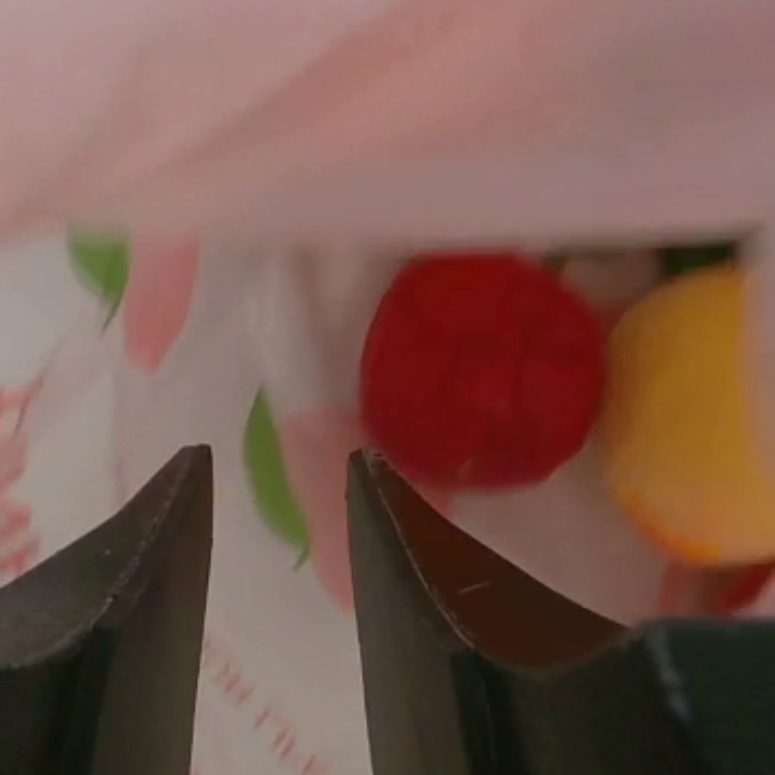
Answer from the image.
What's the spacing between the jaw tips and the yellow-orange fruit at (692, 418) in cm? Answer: 12.6 centimeters
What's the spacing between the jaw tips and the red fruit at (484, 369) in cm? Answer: 10.0 centimeters
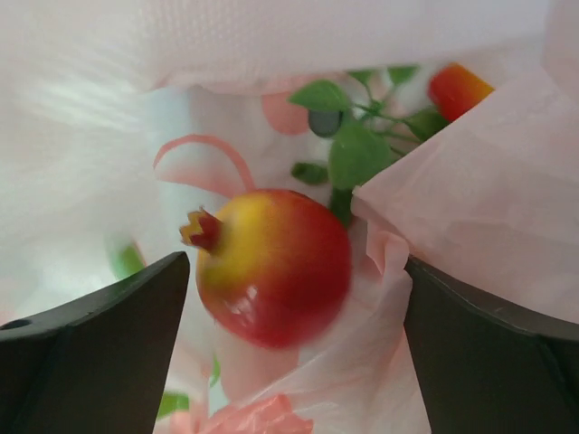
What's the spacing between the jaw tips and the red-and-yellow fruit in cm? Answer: 2.1 centimeters
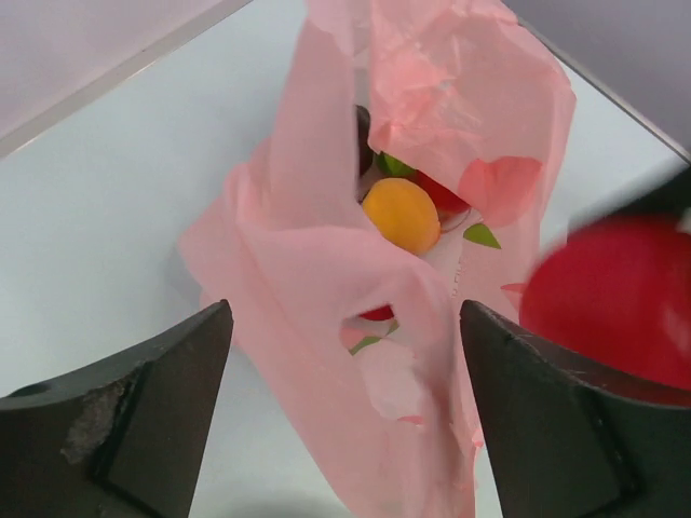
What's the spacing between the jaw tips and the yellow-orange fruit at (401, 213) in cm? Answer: 24.8 centimeters
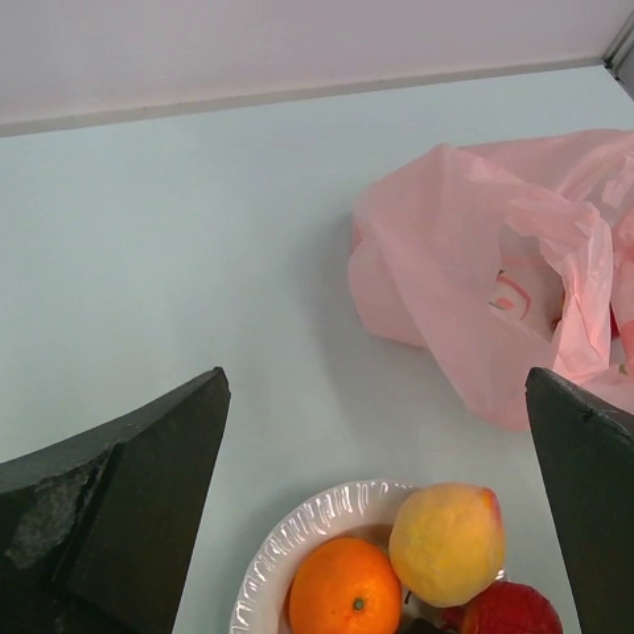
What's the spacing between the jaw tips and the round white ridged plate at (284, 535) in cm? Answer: 26.4 centimeters
